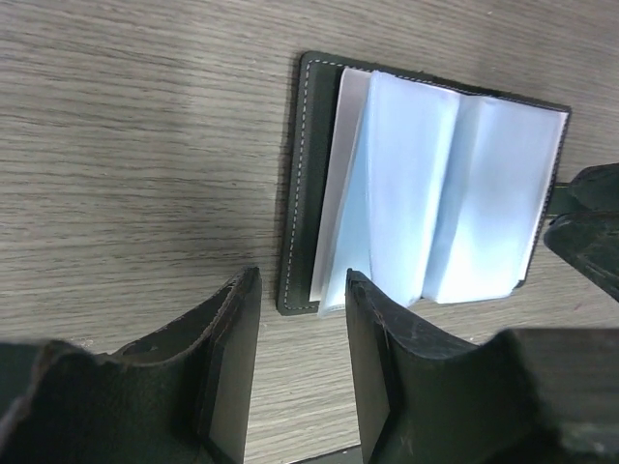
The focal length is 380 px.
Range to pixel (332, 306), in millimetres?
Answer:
168 mm
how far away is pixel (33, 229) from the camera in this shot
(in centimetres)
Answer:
11.8 cm
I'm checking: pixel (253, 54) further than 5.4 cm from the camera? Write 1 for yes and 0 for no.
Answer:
1
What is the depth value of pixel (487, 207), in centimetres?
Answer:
17.7 cm
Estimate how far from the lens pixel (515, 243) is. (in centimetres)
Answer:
19.1 cm
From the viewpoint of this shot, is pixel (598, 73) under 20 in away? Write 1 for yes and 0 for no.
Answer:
1
